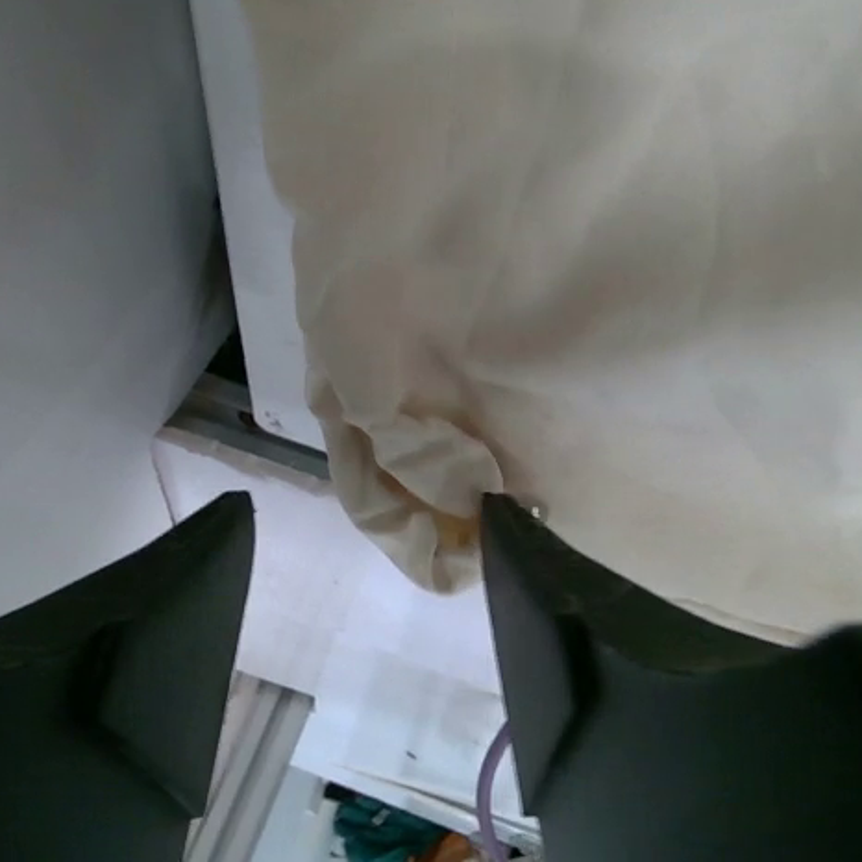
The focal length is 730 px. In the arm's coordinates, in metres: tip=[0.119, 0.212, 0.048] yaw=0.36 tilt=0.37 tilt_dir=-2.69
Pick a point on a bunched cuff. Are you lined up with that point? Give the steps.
Bunched cuff: at (413, 502)
Spot straight below the gripper: (397, 430)
Offset right in the picture ≈ 0.006 m
Offset up in the picture ≈ -0.021 m
Picture right, in the arm's axes = (cos(yaw), sin(yaw)) = (cos(0.36), sin(0.36)) = (0.936, 0.352)
Picture up, in the arm's axes = (-sin(yaw), cos(yaw)) = (-0.352, 0.936)
Move = offset right · picture right + offset up · picture up = 0.006 · (0.936, 0.352) + (-0.021) · (-0.352, 0.936) = (0.013, -0.018) m
New position = tip + move = (0.119, 0.212) + (0.013, -0.018) = (0.132, 0.194) m
Length of the move = √(0.013² + (-0.018)²) = 0.022 m
Lined up (within 0.02 m)? 0.022 ≥ 0.02, so no
